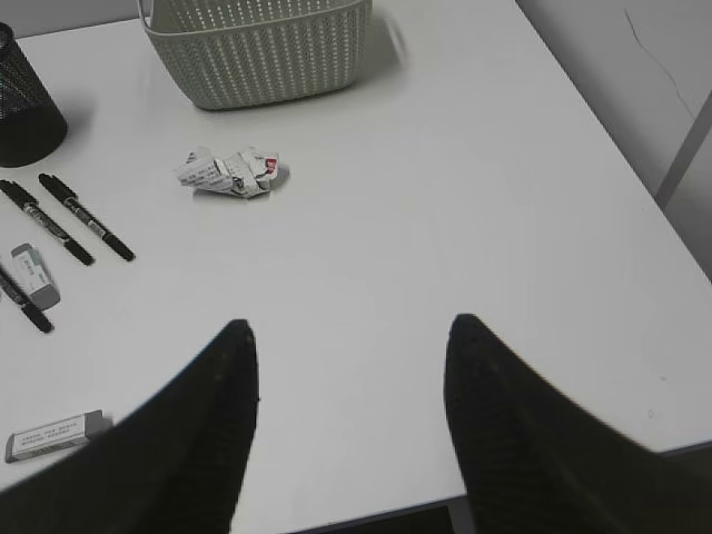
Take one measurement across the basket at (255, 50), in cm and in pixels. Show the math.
Physical span ≈ 17.2 cm
Edges: (158, 55), (362, 55)
Span in the image = 362 - 158 = 204 px
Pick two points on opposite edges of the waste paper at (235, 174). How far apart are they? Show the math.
Physical span ≈ 7.7 cm
Edges: (177, 174), (277, 174)
Span in the image = 277 - 177 = 100 px
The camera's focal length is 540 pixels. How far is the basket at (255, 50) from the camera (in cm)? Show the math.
Distance = focal length × physical span / span in the image = 540 × 17.2 / 204 = 45.5 cm
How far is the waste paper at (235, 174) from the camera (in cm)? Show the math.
Distance = focal length × physical span / span in the image = 540 × 7.7 / 100 = 41.6 cm
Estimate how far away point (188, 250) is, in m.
0.414
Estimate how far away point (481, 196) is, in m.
0.423
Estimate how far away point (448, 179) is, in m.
0.437
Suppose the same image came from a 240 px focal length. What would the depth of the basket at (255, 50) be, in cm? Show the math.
Distance = focal length × physical span / span in the image = 240 × 17.2 / 204 = 20.2 cm
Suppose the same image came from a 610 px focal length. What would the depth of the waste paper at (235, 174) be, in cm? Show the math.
Distance = focal length × physical span / span in the image = 610 × 7.7 / 100 = 47.0 cm
